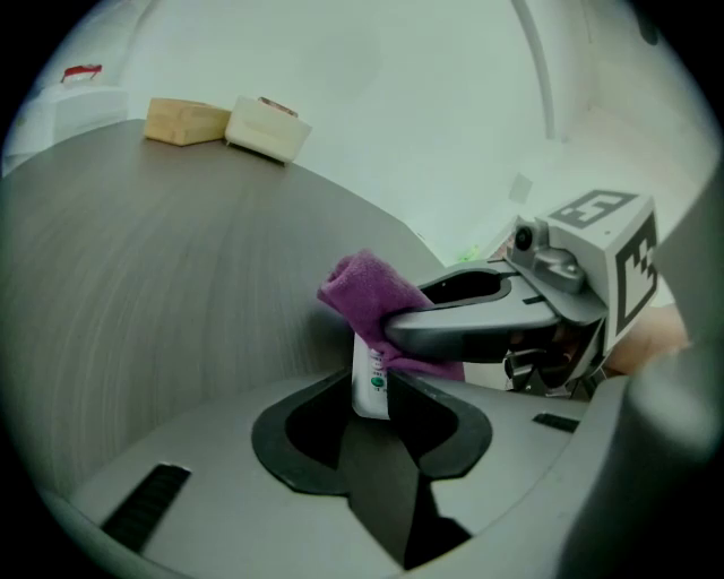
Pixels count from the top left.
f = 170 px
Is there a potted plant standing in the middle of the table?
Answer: No, there isn't.
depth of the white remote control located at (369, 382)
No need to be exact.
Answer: Somewhere near 110 millimeters.
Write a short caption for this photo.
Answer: Two grippers work together with a purple cloth and a white device over a grey table.
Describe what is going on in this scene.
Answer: A gripper in the foreground holds a white handheld device with buttons, while a second gripper presses a purple cloth against it. They are above a grey wood-grain table, with a few box-like objects near its far edge and a pale wall behind.
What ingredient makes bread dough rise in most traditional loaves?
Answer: Yeast.
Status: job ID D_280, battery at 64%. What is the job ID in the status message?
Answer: The job ID is D_280.
